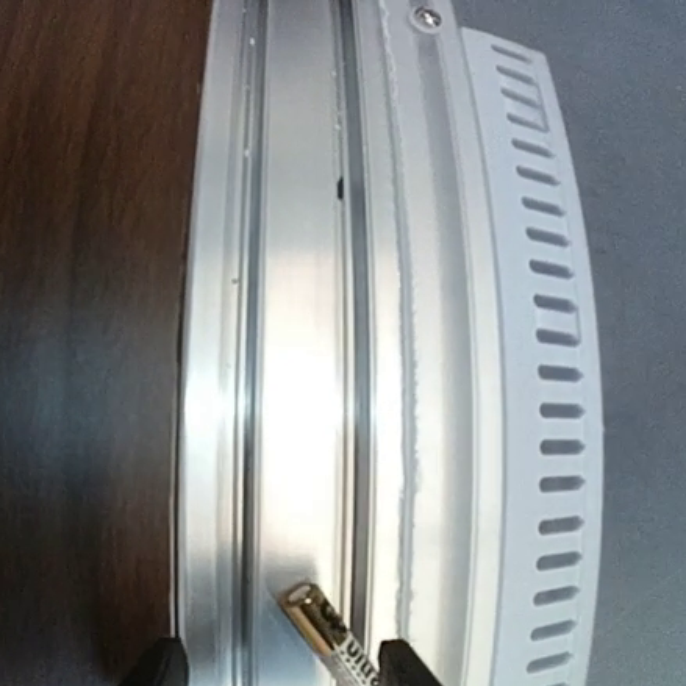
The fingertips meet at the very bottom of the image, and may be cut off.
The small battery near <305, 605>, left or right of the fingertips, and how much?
Right: 0.6cm.
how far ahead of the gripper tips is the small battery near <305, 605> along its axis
Roughly 2.8cm.
